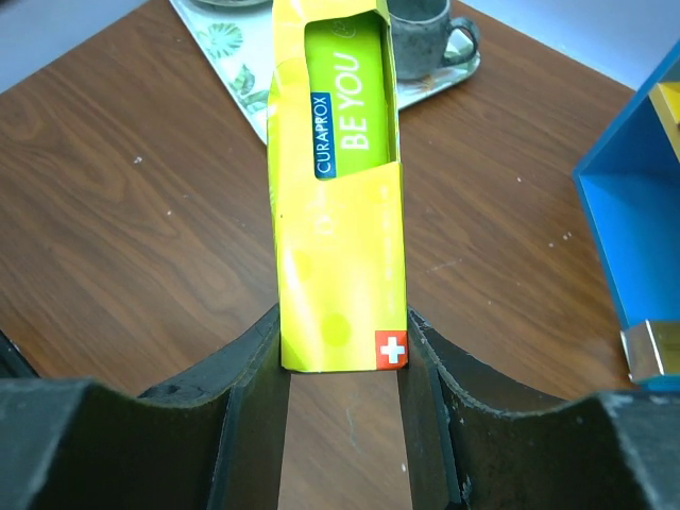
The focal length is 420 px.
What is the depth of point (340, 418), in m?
0.373
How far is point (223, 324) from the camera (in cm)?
40.9
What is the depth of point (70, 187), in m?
0.474
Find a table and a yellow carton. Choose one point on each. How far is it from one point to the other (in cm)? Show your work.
Table: pixel (128, 213), depth ~ 46.0 cm
Yellow carton: pixel (338, 244), depth ~ 12.5 cm
Difference across the image ~ 24.6 cm
Depth difference = 46.0 - 12.5 = 33.5 cm
Straight-line distance = sqrt(difference across the image**2 + depth difference**2) = sqrt(24.6**2 + 33.5**2) = 41.6 cm
